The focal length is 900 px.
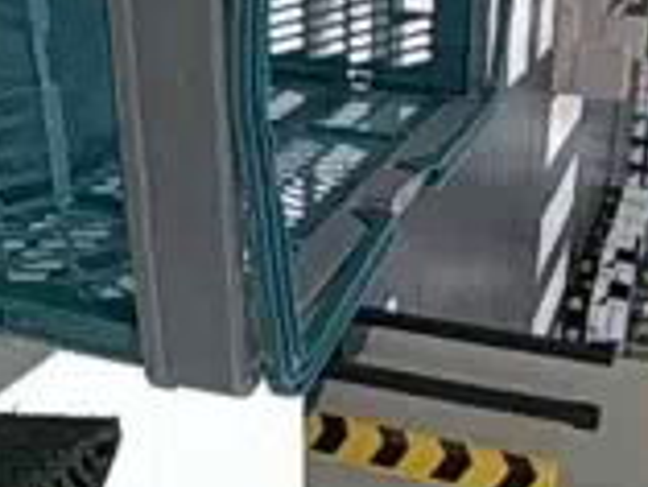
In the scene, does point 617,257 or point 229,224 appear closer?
point 229,224

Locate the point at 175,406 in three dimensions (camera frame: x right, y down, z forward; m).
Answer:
(-0.084, 0.094, 0.556)

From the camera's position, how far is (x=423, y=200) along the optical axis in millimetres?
3682

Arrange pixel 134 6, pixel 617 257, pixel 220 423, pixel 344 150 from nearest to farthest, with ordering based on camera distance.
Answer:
pixel 134 6
pixel 344 150
pixel 220 423
pixel 617 257

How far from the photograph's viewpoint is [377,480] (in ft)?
8.97

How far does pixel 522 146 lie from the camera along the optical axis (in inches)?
221.28

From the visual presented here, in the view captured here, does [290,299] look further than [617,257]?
No

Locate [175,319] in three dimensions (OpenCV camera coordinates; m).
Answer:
(-0.040, 0.021, 0.261)

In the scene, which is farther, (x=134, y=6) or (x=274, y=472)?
(x=274, y=472)

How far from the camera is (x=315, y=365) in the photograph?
286 mm

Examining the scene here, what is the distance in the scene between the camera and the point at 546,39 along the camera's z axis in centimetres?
589.6

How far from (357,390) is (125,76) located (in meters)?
2.68

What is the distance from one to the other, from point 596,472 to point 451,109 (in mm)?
2306

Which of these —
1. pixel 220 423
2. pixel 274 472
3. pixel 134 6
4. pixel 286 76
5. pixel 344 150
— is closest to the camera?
pixel 134 6

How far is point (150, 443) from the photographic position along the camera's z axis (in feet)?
1.75

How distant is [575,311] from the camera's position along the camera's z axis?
30.101 ft

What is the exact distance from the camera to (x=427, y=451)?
8.569 ft

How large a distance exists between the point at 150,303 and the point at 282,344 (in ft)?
0.13

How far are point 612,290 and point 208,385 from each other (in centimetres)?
991.8

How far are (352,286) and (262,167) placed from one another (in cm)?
8.9

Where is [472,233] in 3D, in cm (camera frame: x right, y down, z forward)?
(78.2, -5.4, 464.2)

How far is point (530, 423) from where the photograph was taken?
275.4cm

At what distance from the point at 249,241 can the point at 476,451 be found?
2.43 m
